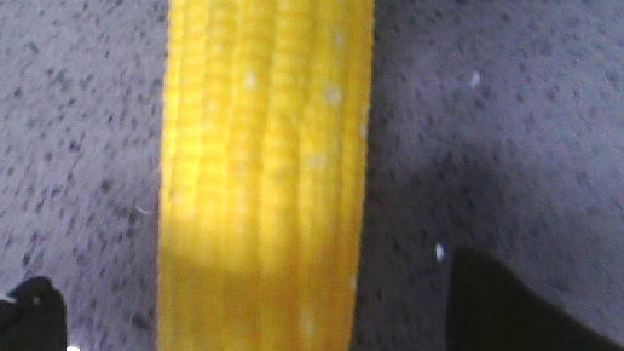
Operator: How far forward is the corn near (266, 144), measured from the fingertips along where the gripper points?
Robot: Looks like 2.3 cm.
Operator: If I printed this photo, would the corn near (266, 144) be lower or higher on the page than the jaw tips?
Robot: In the photo, the corn near (266, 144) appears higher than the jaw tips.
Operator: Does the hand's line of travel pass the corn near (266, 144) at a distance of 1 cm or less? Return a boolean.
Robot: False
